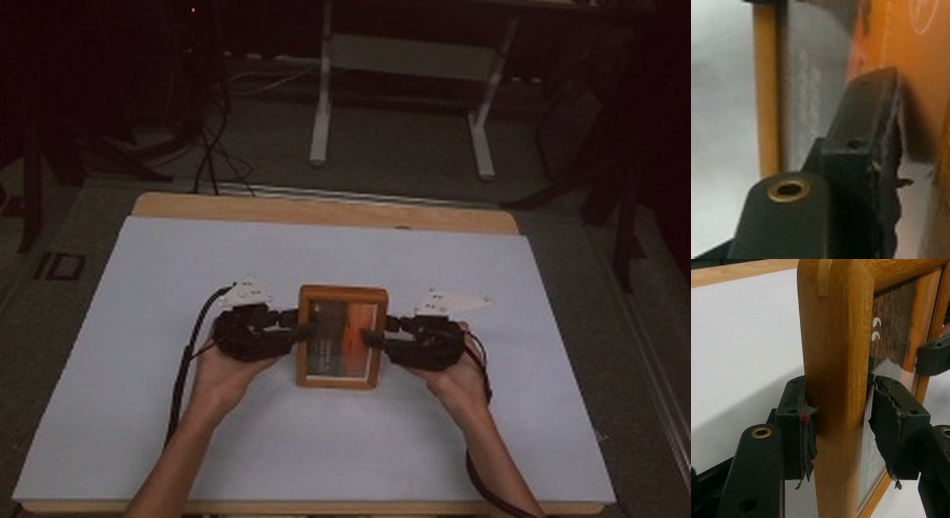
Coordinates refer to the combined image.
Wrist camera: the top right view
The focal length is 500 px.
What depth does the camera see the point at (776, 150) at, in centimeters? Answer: 19.6
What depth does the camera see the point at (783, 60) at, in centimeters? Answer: 17.1
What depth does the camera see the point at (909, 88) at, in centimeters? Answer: 8.9
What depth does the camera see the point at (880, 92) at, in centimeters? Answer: 8.7
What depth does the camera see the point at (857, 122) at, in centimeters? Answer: 8.0
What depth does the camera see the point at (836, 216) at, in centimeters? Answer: 7.2
